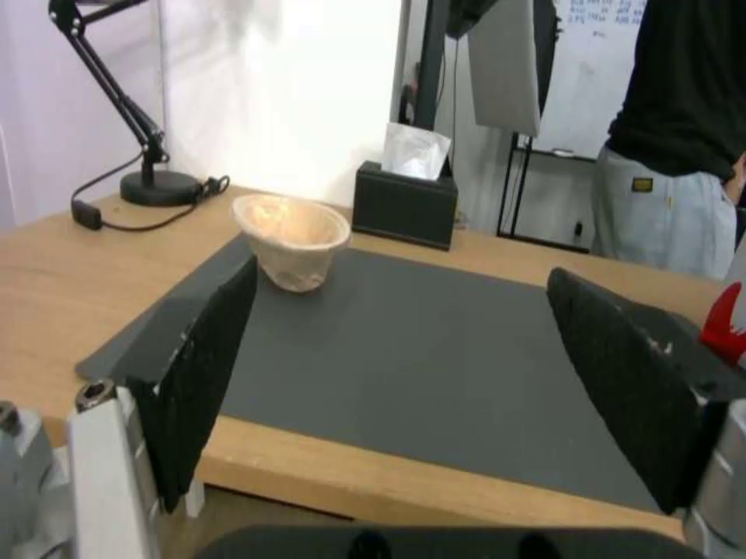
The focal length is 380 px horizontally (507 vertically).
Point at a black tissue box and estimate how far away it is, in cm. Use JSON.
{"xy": [402, 208], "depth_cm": 74.0}
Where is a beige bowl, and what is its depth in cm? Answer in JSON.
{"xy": [299, 261], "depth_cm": 46.2}
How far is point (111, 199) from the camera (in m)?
0.720
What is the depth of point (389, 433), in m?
0.332
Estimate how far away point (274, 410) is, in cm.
33.6
